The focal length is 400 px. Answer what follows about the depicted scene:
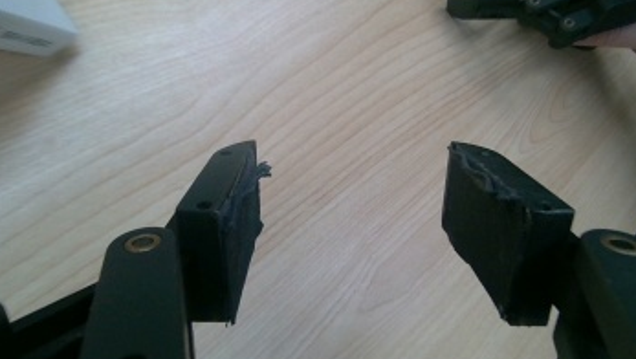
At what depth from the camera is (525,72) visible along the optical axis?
11.14 inches

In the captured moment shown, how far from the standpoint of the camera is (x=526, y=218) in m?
0.073

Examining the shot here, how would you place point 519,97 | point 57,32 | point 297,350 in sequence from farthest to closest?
point 519,97 > point 297,350 > point 57,32

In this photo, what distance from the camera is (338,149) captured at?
0.679ft

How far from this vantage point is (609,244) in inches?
2.73

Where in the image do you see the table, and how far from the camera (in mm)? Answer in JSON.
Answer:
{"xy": [319, 57], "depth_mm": 207}

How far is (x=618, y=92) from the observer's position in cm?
33.6

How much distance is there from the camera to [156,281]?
62 mm

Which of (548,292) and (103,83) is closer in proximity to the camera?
(548,292)

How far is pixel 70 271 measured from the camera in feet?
0.489

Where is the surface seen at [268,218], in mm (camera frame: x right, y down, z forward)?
(-23, 18, 186)

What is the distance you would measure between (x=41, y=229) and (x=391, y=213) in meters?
0.160

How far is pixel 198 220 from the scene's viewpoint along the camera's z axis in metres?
0.074

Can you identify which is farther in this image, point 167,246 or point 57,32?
point 57,32

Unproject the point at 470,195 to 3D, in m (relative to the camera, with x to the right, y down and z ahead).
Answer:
(0.035, 0.004, 0.092)

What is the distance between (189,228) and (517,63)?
0.280 metres

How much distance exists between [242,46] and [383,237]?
4.78 inches

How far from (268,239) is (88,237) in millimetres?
73
